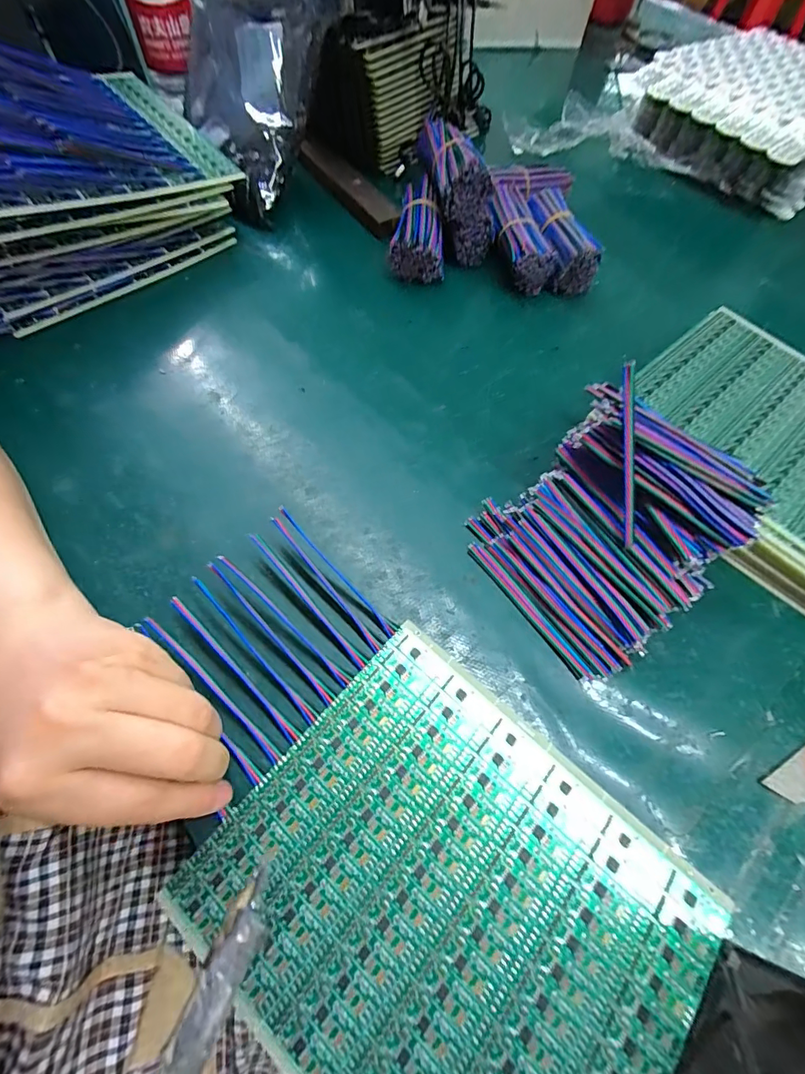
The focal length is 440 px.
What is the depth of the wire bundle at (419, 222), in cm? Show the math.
Endpoints: (422, 173), (422, 284)
Real span ≈ 9.8 cm
Span in the image = 284 - 173 = 111 px
Depth = focal length × real span / span in the image = 440 × 9.8 / 111 = 38.8 cm
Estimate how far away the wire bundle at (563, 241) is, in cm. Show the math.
Endpoints: (553, 187), (581, 294)
Real span ≈ 10.1 cm
Span in the image = √((581 - 553)² + (294 - 187)²) = 111 px
Depth = focal length × real span / span in the image = 440 × 10.1 / 111 = 40.0 cm
